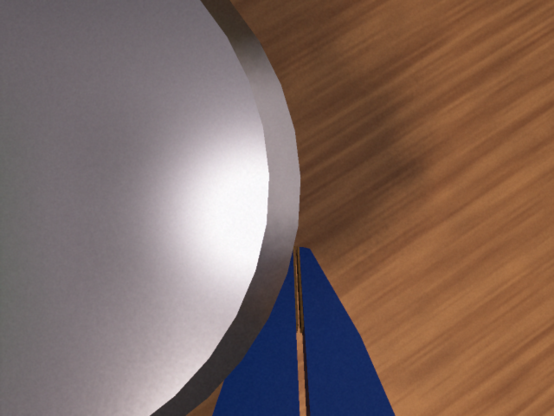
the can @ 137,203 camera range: 2.9 cm
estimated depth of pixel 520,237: 16.3 cm
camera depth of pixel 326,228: 15.4 cm
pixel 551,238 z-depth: 16.5 cm
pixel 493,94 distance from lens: 16.2 cm
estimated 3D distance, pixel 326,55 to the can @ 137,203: 15.6 cm
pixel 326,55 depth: 15.5 cm
